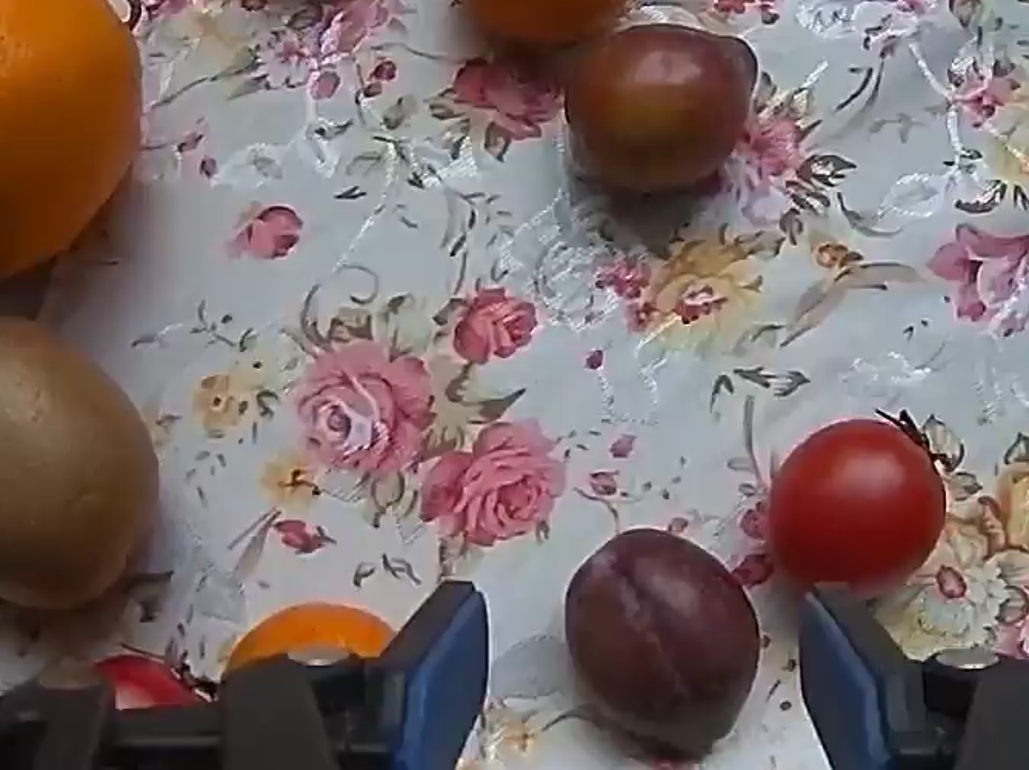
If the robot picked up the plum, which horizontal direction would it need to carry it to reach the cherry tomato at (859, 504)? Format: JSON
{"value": "right"}
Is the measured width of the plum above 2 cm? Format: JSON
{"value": true}
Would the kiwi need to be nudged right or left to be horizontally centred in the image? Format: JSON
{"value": "right"}
